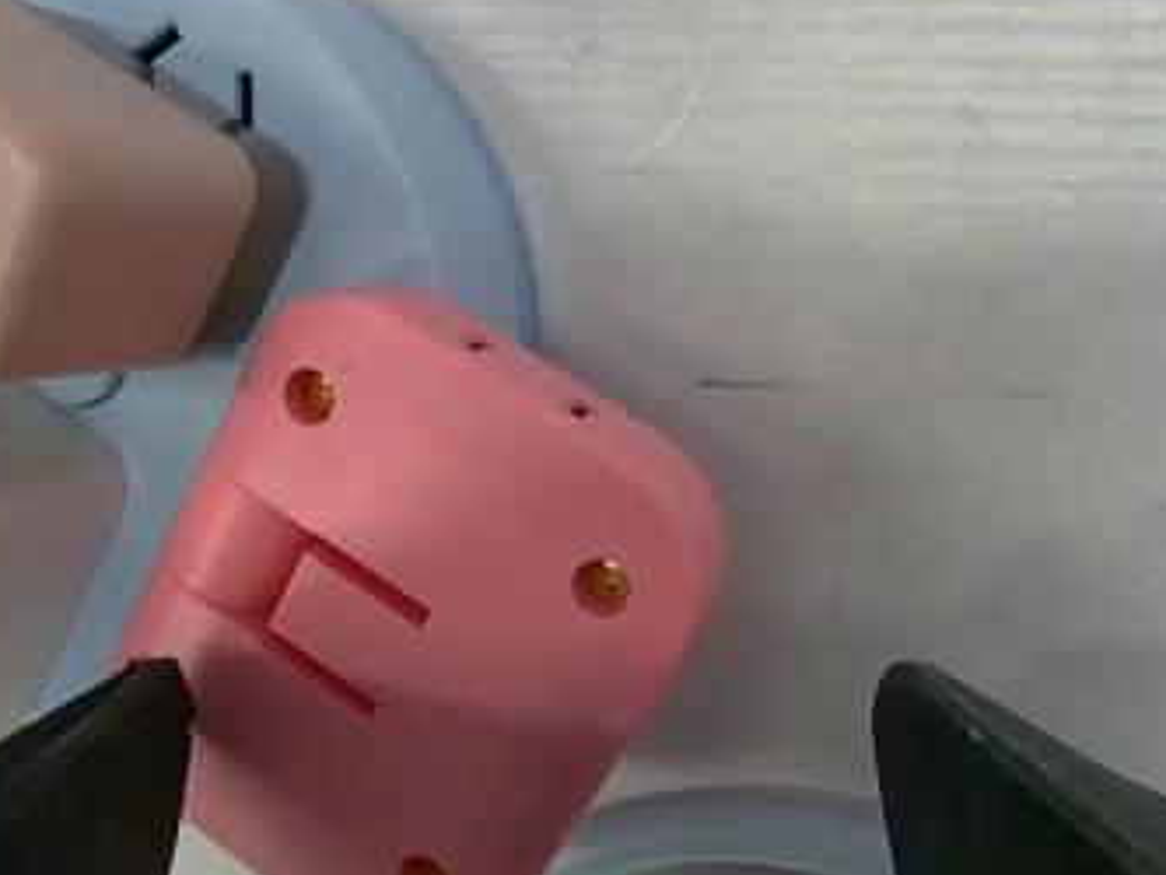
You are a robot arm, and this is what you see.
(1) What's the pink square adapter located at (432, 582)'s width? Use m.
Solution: approximately 0.054m
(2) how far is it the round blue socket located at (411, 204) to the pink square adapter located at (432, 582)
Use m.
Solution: approximately 0.043m
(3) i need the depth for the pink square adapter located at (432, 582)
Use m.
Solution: approximately 0.140m
